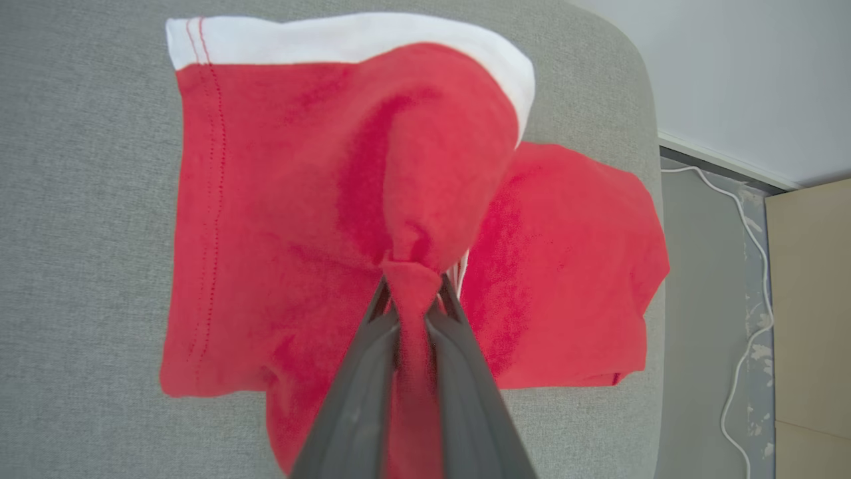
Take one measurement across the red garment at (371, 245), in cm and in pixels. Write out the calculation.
Real size ≈ 30.4 cm
Endpoints: (175, 242), (664, 251)
Size in the image = √((664 - 175)² + (251 - 242)²) = 489 px
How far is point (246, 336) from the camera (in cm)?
16.6
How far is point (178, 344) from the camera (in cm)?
16.4
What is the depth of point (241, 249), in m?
0.17
